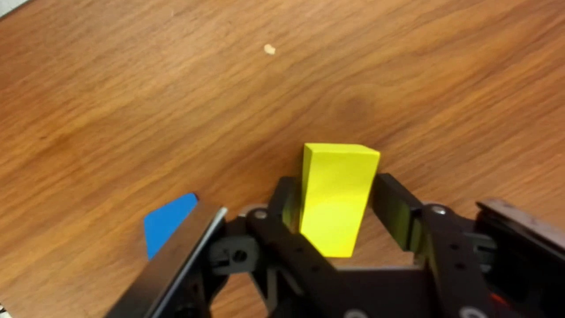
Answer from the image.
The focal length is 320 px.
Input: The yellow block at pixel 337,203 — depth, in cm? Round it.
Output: It's about 15 cm away.
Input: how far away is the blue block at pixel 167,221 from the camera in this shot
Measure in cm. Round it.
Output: Approximately 15 cm.
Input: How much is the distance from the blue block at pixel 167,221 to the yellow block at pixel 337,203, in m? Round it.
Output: roughly 0.08 m
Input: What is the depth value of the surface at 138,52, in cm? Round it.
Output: The camera is 15 cm from the surface at 138,52.
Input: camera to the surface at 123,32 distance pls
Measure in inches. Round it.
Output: It's 6 in away.
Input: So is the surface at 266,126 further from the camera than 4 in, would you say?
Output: Yes
